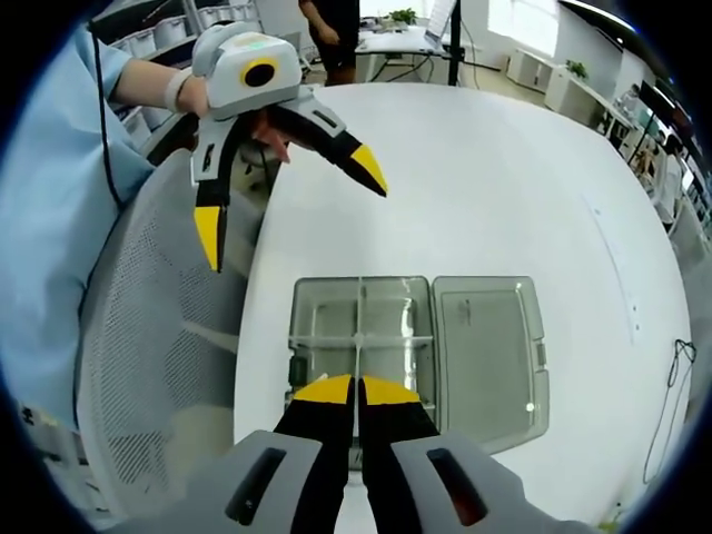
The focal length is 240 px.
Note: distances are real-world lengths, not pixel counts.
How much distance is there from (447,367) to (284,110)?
0.857ft

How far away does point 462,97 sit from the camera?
44.8 centimetres

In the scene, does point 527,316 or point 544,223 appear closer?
point 527,316

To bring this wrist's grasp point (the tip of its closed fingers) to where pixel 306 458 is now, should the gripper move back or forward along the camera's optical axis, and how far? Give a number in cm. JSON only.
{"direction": "back", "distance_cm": 8.0}

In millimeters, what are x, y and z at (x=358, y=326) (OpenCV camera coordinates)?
(2, 52, 222)

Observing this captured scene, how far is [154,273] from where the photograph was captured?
18.5cm

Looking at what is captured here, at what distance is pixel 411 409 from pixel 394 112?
0.510 m

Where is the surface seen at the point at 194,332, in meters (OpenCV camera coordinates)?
(-0.195, 0.072, 0.227)

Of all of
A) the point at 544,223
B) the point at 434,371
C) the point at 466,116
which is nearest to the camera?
the point at 434,371

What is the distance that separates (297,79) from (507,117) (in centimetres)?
54.8

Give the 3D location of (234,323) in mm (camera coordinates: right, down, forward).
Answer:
(-163, 68, 278)

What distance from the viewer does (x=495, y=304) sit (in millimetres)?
193

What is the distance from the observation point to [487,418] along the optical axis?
0.150 meters

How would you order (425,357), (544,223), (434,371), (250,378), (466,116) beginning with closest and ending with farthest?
(434,371) < (425,357) < (250,378) < (544,223) < (466,116)

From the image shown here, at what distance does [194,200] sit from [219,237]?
0.136m

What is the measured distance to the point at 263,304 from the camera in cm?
24.5

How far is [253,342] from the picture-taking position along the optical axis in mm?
227

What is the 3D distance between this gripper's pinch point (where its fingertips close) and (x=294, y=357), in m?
0.076

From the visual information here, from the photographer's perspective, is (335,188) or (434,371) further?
(335,188)

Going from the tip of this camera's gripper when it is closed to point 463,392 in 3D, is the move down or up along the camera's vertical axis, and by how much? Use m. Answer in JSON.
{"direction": "down", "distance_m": 0.038}

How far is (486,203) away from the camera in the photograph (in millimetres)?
279

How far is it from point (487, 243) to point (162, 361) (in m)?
0.404

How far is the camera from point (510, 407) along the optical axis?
151 mm

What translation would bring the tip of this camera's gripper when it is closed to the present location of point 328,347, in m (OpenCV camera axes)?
(-0.031, 0.011, 0.092)

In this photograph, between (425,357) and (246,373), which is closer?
(425,357)

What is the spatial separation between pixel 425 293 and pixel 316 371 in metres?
0.124

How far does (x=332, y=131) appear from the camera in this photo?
0.574ft
